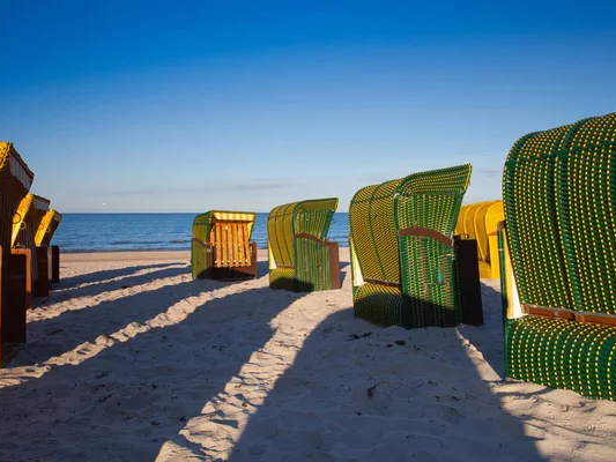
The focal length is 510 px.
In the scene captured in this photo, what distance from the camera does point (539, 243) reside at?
3.82m

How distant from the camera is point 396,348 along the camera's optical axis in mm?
5289

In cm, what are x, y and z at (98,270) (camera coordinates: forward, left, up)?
(1822, 745, -142)

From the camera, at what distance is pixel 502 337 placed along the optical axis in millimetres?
5652

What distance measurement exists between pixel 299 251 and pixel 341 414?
6.89m

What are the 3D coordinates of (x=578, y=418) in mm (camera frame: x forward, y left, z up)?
(3134, -1638, -1138)

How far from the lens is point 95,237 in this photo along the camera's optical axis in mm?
58141

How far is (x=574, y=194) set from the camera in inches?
136

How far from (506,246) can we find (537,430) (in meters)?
1.59

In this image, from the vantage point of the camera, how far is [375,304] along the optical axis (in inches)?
265

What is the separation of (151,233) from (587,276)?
65.3m

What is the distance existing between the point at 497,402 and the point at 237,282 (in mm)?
10104

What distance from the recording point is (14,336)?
5.97 metres

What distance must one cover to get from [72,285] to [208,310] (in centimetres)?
635

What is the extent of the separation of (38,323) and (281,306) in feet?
12.1

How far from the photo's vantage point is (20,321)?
5982mm

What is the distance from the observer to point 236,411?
3720 mm

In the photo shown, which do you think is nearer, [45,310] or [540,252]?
[540,252]

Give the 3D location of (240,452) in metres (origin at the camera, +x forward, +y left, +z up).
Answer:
(3.04, 0.40, -1.31)

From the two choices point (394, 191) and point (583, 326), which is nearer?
point (583, 326)

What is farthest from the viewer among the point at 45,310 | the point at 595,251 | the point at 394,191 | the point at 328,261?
the point at 328,261

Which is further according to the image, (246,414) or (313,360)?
(313,360)

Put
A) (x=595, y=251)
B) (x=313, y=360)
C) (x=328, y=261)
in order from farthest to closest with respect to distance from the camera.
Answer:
(x=328, y=261) → (x=313, y=360) → (x=595, y=251)
